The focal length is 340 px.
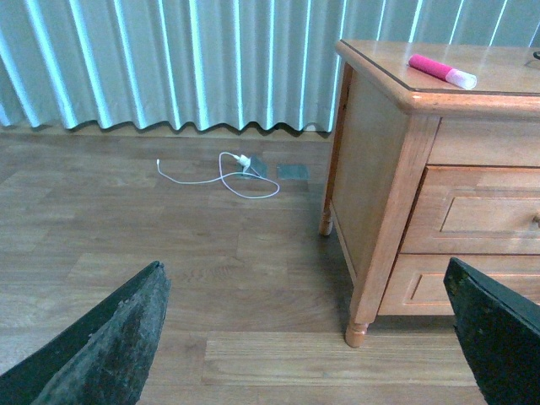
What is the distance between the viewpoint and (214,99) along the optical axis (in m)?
1.49

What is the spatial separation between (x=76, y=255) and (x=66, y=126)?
33.72 inches

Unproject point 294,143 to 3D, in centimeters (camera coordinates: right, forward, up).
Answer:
(11.1, 151.5, 28.9)

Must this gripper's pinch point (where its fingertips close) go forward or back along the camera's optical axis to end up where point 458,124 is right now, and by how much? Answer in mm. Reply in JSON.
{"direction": "forward", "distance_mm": 292}

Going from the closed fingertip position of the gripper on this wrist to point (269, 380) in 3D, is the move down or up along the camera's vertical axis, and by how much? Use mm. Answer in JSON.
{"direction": "down", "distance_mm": 300}

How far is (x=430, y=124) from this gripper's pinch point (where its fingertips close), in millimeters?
360

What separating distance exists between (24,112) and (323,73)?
1311 millimetres

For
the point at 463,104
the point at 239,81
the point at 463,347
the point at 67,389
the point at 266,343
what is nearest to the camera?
the point at 67,389

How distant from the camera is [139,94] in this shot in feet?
4.73

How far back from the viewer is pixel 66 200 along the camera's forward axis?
107.6 cm

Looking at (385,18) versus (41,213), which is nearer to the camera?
(41,213)

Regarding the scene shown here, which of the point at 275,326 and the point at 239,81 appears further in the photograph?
the point at 239,81

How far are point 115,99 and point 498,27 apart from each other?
5.068ft

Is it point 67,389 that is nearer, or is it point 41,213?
point 67,389

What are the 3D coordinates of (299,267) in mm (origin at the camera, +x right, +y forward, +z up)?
(78, 867, -154)

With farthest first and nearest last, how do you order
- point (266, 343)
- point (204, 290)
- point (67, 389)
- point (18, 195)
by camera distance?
1. point (18, 195)
2. point (204, 290)
3. point (266, 343)
4. point (67, 389)

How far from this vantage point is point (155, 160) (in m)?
1.32

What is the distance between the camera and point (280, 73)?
1.42 meters

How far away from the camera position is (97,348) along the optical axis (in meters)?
0.07

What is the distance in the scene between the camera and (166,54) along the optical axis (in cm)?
134.7

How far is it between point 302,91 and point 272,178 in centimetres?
45.9

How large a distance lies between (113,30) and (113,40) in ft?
0.11

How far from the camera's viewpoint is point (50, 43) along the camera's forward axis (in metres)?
1.32

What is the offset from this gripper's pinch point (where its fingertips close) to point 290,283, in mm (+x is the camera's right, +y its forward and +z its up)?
(41, 719, -167)

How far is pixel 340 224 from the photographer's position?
2.606ft

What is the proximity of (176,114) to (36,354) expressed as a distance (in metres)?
1.54

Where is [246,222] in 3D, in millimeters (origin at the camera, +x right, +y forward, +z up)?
(-68, 1014, -45)
